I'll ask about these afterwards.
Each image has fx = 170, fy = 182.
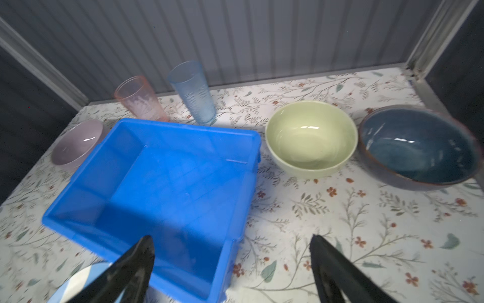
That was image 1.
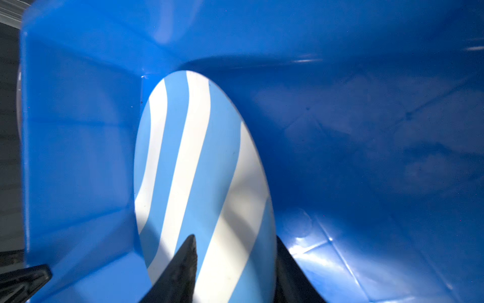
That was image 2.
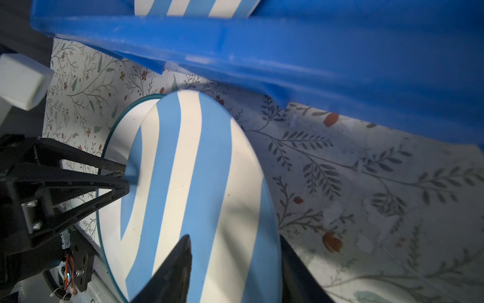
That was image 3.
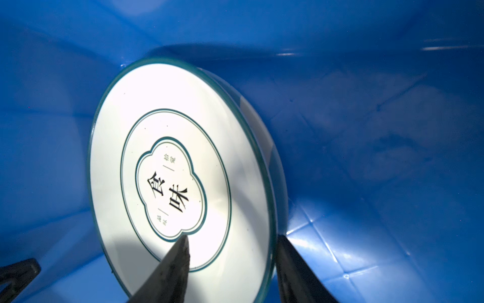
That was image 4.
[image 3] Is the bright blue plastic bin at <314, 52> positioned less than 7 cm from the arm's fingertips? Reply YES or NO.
NO
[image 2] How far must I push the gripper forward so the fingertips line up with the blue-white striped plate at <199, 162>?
5.2 cm
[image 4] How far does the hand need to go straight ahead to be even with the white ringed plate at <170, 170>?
5.8 cm
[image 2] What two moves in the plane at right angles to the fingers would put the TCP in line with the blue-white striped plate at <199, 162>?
2.5 cm to the left; 1.8 cm up
